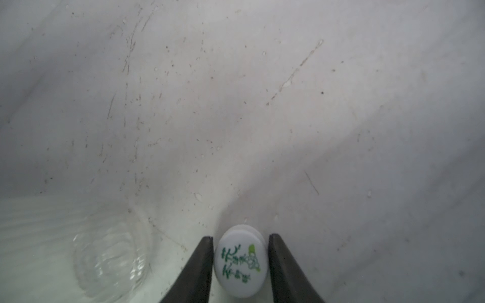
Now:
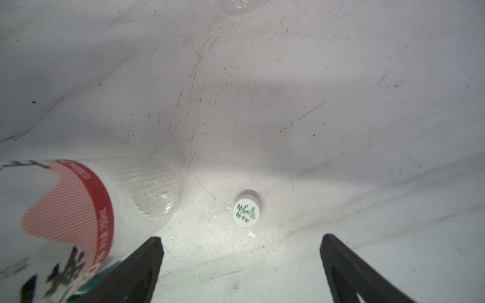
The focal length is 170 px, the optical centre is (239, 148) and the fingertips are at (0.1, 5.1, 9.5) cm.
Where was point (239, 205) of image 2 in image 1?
[224, 249]
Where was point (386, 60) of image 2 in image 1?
out of view
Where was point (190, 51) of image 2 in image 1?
[119, 41]
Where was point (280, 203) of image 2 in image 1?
[301, 225]
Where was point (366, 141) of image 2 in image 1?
[415, 74]
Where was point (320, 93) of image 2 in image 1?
[311, 30]
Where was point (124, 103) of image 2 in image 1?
[39, 136]
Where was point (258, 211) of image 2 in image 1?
[264, 251]
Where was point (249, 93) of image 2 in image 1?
[206, 66]
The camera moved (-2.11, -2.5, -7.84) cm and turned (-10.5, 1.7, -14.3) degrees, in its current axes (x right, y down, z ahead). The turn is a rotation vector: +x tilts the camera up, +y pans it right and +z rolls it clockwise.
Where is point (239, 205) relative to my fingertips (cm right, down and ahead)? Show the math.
Match in image 1: (224, 249)
Lens distortion: small
With the camera's turn undone = (224, 249) rotated by (10.5, -1.7, 14.3) degrees = (201, 205)
Shift in x = 201 - 239 = -38 px
Pixels from centre = 201 - 239 = -38 px
Depth = (focal length * move right - pixels from centre * move ahead) / shift = (170 * (-2.11) - (-38) * (-7.84)) / (-38) = (-358.7 - 297.92) / (-38) = -656.62 / (-38) = 17.3 cm
Right of the camera ~ 0.0 cm
Down from the camera ~ 5.4 cm
From the fingertips = (right, down, depth) - fingertips = (0.0, 5.4, 17.3) - (0.1, 5.1, 9.5) = (-0.1, 0.3, 7.8) cm
Between the fingers? no
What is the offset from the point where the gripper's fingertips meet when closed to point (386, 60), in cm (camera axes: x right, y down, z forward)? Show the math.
Match in image 1: out of view, so can't triangulate
Depth by eye ~ 17.3 cm
Right of the camera ~ 15.0 cm
Down from the camera ~ -8.4 cm
From the fingertips = (right, down, depth) - fingertips = (15.0, -8.4, 17.3) - (0.1, 5.1, 9.5) = (14.9, -13.5, 7.8) cm
Between the fingers? no
